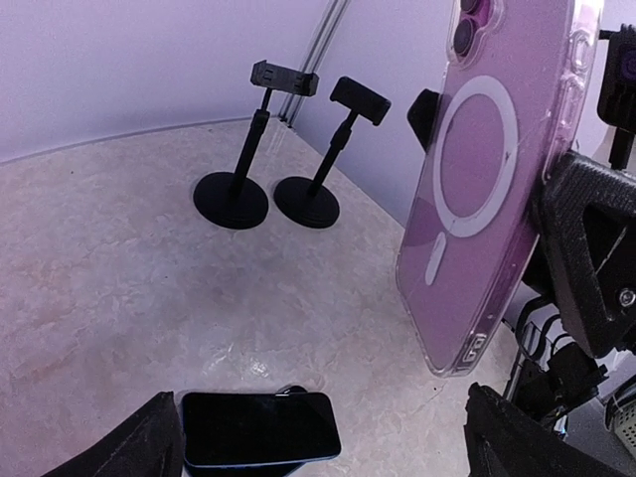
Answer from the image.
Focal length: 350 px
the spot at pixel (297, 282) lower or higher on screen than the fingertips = higher
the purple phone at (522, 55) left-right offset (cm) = right: 6
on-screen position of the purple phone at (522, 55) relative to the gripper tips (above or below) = above
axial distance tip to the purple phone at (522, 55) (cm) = 3
